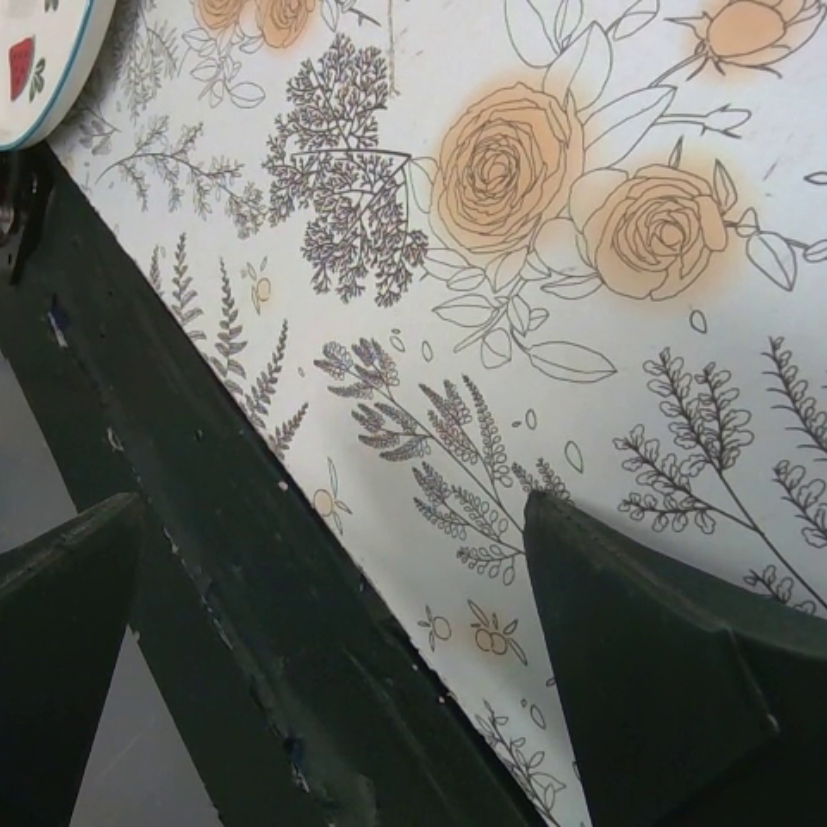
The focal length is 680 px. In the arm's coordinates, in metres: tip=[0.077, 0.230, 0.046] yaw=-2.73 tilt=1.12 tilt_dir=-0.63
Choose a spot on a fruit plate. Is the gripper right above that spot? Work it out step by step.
Fruit plate: at (26, 52)
Going straight down, the gripper lands at: (435, 497)
Error right in the picture ≈ -0.254 m
Error up in the picture ≈ 0.216 m
Picture right, in the arm's axes = (cos(yaw), sin(yaw)) = (cos(-2.73), sin(-2.73)) = (-0.916, -0.400)
Picture up, in the arm's axes = (-sin(yaw), cos(yaw)) = (0.400, -0.916)
Move = error right × picture right + error up × picture up = -0.254 × (-0.916, -0.400) + 0.216 × (0.400, -0.916) = (0.319, -0.096) m
New position = tip + move = (0.077, 0.230) + (0.319, -0.096) = (0.396, 0.134) m
Length of the move = √(0.319² + (-0.096)²) = 0.333 m
Lined up (within 0.02 m)? 0.333 ≥ 0.02, so no
